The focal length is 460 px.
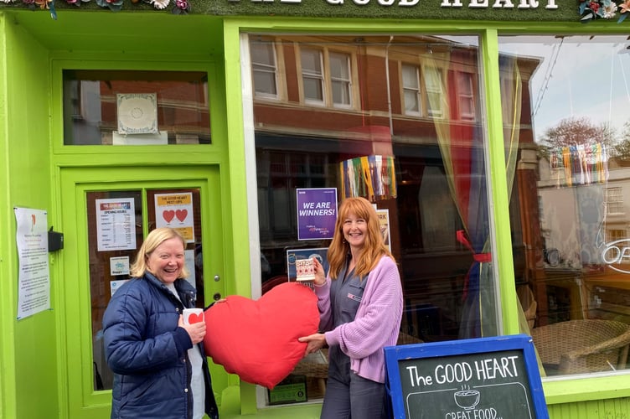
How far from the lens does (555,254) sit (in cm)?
357

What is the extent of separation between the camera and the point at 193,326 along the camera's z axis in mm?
2039

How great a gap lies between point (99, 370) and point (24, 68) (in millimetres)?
1969

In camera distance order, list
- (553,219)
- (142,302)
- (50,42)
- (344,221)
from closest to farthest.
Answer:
(142,302) → (344,221) → (50,42) → (553,219)

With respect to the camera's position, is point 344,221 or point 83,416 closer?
point 344,221

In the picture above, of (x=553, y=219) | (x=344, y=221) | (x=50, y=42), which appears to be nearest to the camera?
(x=344, y=221)

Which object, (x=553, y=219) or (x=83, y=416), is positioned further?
(x=553, y=219)

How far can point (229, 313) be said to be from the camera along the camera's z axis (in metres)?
2.33

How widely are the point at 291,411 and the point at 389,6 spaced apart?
8.47ft

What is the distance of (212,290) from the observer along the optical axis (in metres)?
3.24

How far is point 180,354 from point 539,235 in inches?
110

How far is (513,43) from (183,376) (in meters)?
3.00

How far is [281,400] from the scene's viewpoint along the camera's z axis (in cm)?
288

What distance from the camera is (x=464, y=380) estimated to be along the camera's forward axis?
2221 mm

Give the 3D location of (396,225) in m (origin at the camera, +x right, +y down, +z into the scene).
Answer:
(0.59, 0.11, 3.34)

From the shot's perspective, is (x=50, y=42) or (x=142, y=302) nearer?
(x=142, y=302)

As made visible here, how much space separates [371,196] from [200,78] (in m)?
1.50

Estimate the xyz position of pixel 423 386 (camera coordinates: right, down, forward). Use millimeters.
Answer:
(519, 847, 2203)

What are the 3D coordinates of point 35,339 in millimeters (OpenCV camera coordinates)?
(-1633, 761, 2693)

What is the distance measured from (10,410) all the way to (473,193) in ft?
10.1

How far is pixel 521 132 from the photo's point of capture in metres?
3.39

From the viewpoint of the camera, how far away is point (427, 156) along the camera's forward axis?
3.39 m

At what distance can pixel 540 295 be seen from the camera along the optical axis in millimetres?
3434
